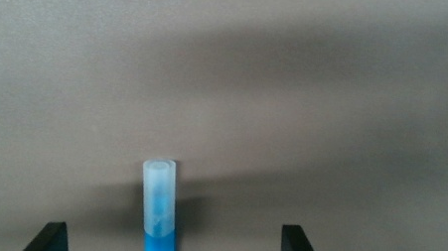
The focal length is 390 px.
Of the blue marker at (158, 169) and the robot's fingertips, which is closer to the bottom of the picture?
the robot's fingertips

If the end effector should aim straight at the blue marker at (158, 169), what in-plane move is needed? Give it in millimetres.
left 11 mm, then up 22 mm

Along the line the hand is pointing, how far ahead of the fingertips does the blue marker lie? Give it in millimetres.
25 mm

